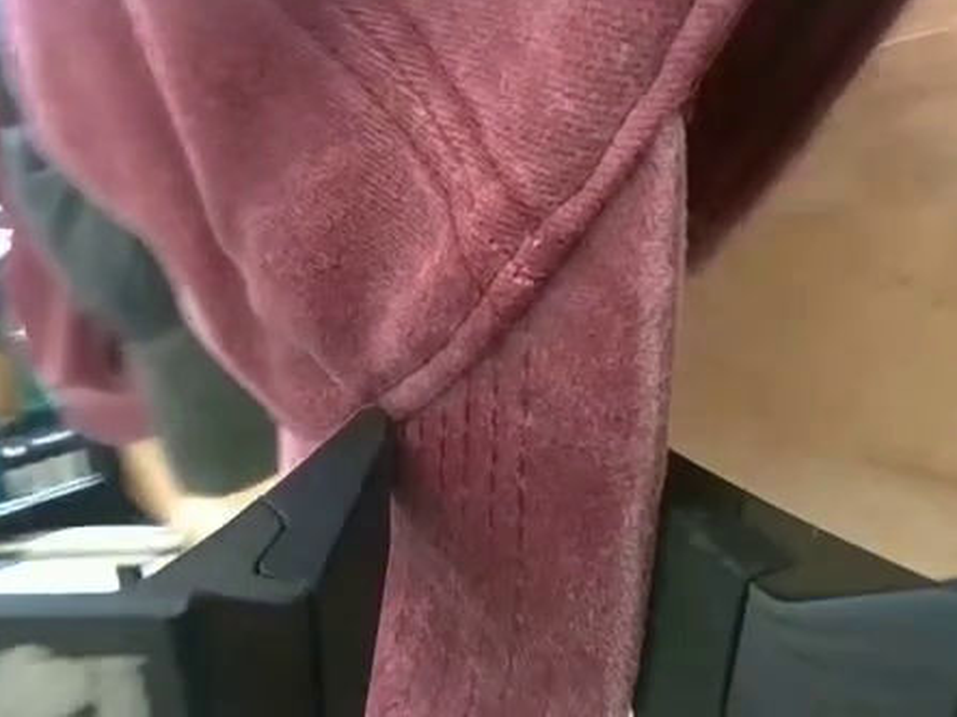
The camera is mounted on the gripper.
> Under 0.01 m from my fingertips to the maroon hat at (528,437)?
nope
